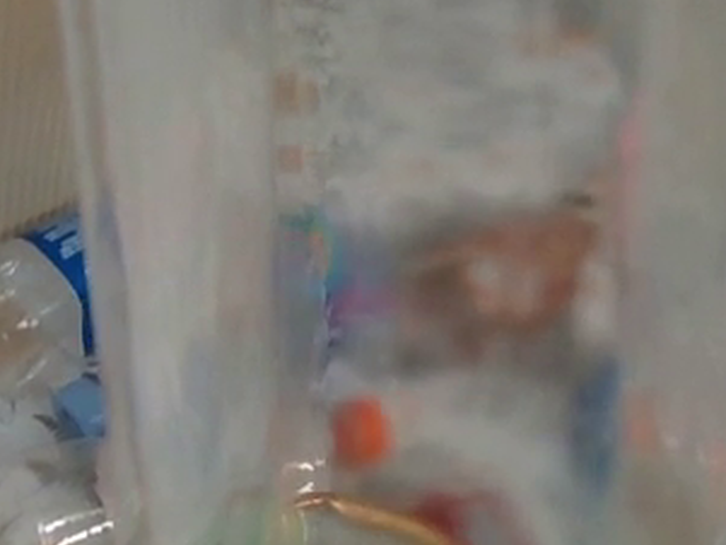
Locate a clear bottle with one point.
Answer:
(507, 126)

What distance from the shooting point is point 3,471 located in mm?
387

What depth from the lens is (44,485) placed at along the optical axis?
388 mm

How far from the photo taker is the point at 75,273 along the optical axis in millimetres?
386

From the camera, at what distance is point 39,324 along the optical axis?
387 millimetres
